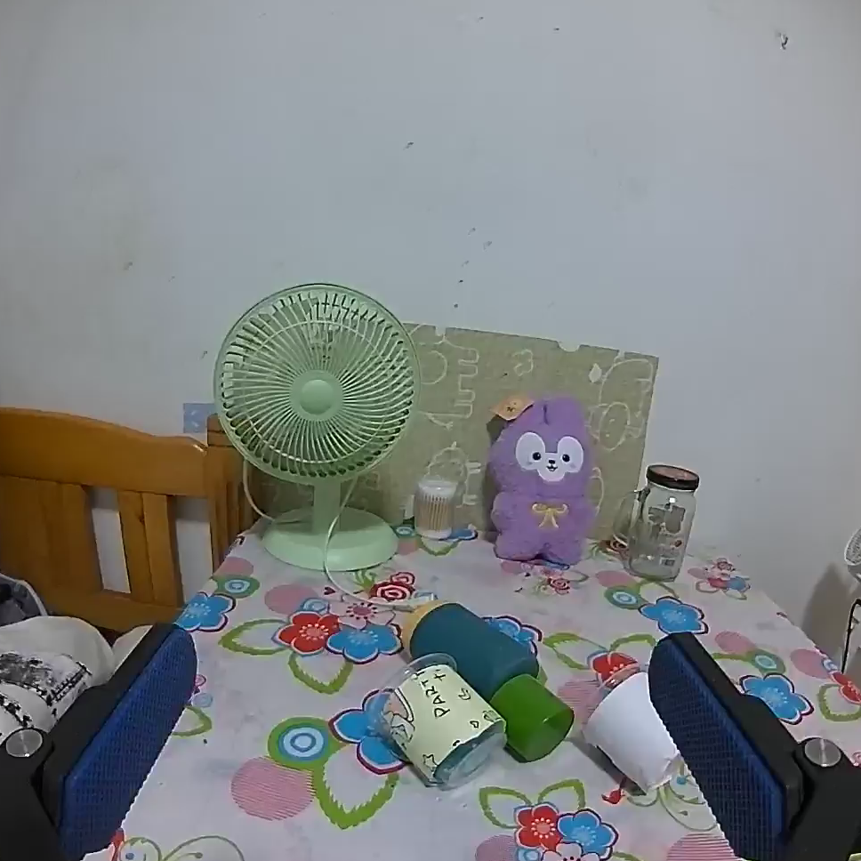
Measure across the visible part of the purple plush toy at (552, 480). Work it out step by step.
Real size ≈ 13.8 cm
Opposite edges: (489, 482), (592, 480)
Apparent size = √((592 − 489)² + (482 − 480)²) = 103 px
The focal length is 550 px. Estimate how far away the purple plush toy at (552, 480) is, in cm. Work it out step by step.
Depth = focal length × real size / apparent size = 550 × 13.8 / 103 = 73.7 cm
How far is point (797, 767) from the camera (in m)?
0.060
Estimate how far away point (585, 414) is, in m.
0.760
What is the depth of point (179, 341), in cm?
73.1
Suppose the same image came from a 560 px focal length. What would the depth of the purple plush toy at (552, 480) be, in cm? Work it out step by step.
Depth = focal length × real size / apparent size = 560 × 13.8 / 103 = 75.0 cm
